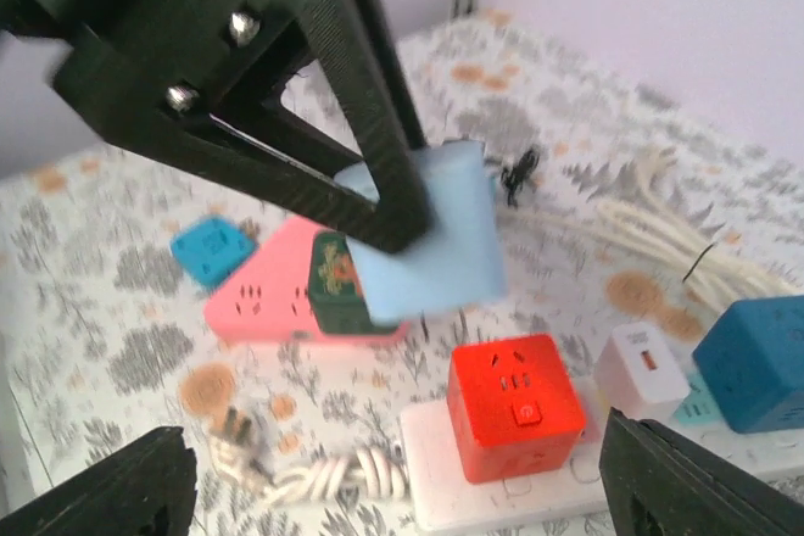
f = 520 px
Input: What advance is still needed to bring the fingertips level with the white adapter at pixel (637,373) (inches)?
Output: 6.7in.
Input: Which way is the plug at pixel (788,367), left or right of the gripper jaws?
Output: Right.
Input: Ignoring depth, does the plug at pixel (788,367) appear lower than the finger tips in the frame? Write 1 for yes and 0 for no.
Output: 0.
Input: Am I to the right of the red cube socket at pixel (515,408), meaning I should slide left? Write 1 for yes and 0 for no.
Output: 0
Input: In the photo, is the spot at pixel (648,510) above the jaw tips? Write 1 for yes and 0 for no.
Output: 0.
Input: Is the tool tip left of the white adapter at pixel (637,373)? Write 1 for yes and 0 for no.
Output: 1
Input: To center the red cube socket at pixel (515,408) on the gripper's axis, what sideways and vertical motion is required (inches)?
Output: Right by 2.2in, down by 4.3in.
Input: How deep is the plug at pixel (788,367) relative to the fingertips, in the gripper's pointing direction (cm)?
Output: 16.4cm.
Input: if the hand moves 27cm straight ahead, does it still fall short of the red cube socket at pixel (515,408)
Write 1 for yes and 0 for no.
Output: 0
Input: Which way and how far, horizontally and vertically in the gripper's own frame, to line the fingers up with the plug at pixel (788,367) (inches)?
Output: Right by 8.1in, down by 3.8in.
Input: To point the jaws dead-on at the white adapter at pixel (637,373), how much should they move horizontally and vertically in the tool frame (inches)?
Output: Right by 5.0in, down by 4.2in.
